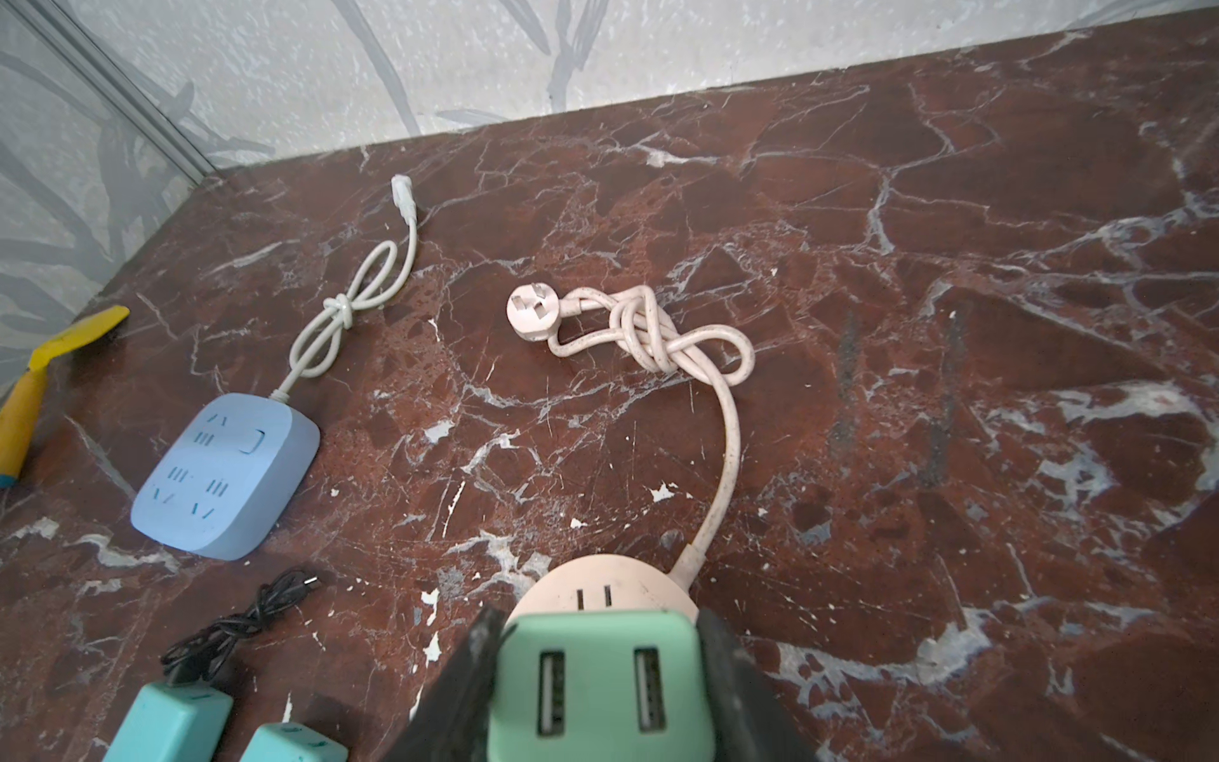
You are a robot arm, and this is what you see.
Query: If the blue square socket block seen at (x=175, y=718) were spun around to face directly away from the plug seen at (x=535, y=300), which side of the picture would it be facing, right or left?
[a] left [b] right
Result: [a] left
Query: If the blue square socket block seen at (x=175, y=718) is going to bump into the plug seen at (x=535, y=300) by moving sideways, it has to move which way in the picture, left or right?
[a] right [b] left
Result: [a] right
